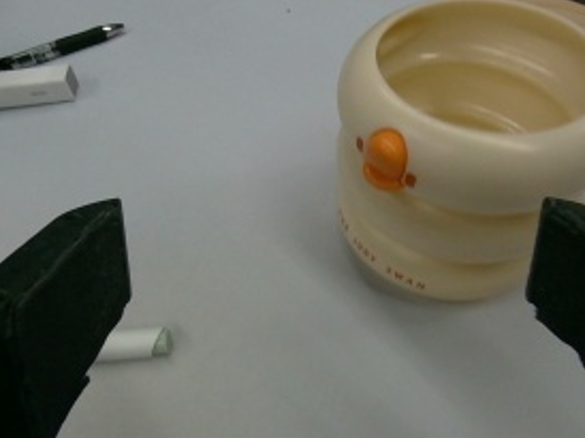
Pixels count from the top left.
> Would turning the camera left reduce the error in centring the small orange beak-like knob at 387,159?
no
> When shrinking the frame from the left edge only, which survives the crop longest, the small orange beak-like knob at 387,159 or the cup at 477,146?
the cup
